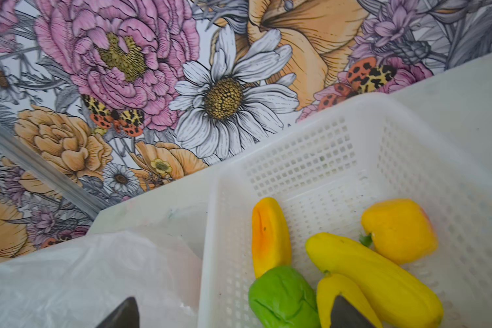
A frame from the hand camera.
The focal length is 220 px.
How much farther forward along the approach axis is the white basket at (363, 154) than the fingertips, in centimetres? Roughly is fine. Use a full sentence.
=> Along the gripper's pointing direction, the white basket at (363, 154) lies ahead of the fingertips by 25 centimetres.
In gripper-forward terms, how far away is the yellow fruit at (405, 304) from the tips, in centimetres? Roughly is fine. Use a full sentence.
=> The axial distance from the jaws to the yellow fruit at (405, 304) is 6 centimetres.
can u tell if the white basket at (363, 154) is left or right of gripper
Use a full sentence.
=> Relative to my fingers, the white basket at (363, 154) is on my right.
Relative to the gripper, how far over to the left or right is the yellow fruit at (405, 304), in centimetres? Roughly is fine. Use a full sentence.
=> Compared with the fingertips, the yellow fruit at (405, 304) sits off to the side by 14 centimetres right.
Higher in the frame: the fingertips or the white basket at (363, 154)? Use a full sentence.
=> In the frame, the white basket at (363, 154) appears higher than the fingertips.
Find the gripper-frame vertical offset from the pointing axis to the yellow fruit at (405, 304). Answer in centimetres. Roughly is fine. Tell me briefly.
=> The gripper should go 8 centimetres down.
